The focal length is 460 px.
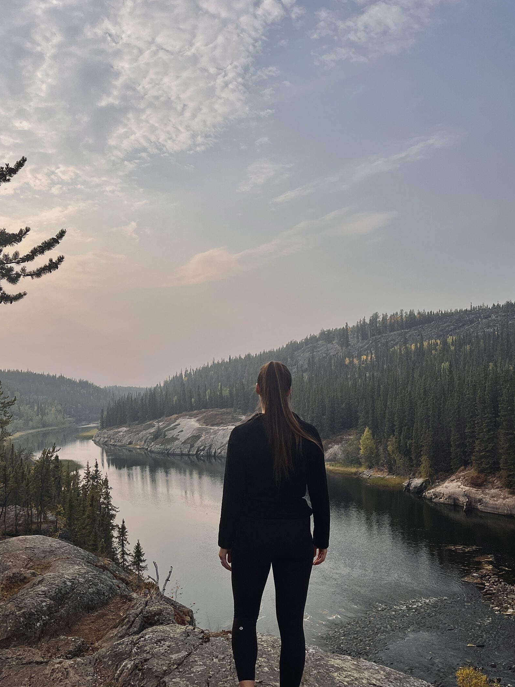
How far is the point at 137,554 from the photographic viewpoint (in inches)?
1232

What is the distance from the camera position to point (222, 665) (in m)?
6.04

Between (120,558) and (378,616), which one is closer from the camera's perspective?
(378,616)

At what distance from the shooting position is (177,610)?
14057mm

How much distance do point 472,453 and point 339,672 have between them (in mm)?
71462

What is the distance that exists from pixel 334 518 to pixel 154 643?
50.1m

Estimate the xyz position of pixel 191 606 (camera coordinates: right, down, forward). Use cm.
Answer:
(-444, 1763, 2965)

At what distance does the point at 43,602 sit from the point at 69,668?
271 cm

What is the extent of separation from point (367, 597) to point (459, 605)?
5.80 meters

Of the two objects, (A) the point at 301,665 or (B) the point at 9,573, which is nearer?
(A) the point at 301,665

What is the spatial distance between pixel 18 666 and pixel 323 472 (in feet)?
20.0

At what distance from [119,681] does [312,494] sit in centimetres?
413

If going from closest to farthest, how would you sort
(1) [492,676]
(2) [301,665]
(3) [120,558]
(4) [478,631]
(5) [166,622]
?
(2) [301,665]
(5) [166,622]
(1) [492,676]
(4) [478,631]
(3) [120,558]

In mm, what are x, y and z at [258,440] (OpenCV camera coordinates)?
(5, 977, 4516)

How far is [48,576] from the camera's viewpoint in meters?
10.1

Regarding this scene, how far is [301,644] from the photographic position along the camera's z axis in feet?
14.4

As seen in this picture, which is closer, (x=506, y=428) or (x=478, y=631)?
(x=478, y=631)

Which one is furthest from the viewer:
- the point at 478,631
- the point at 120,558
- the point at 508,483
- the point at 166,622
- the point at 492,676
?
the point at 508,483

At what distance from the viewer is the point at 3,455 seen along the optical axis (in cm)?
3429

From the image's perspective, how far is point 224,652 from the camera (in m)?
6.51

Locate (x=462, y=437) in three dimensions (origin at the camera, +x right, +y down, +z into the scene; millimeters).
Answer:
(32239, 15031, 72921)

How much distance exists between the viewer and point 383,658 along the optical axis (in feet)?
75.2

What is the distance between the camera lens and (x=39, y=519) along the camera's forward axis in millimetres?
41097
